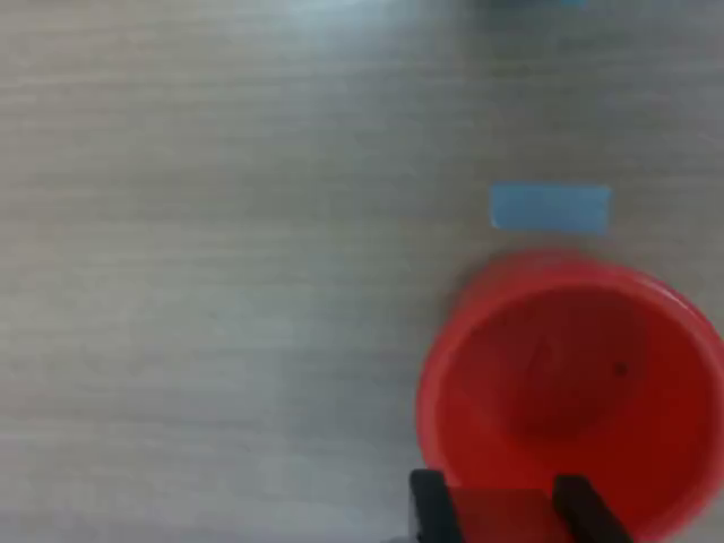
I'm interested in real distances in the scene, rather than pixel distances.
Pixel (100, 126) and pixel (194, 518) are 18 cm apart.
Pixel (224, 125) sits 28 cm from the camera.
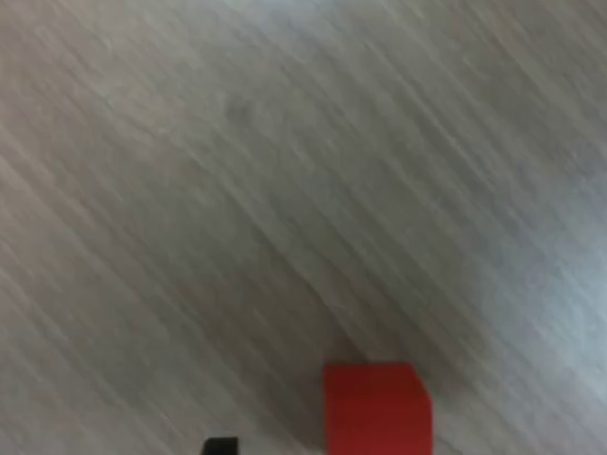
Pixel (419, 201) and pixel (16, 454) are 13 cm apart.
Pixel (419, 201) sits 19 cm from the camera.
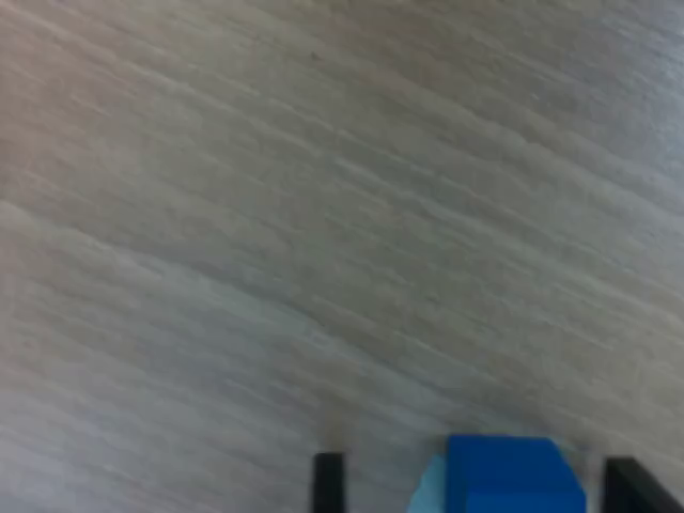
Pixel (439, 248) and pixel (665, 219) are 5 cm apart.
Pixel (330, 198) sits 15 cm from the camera.
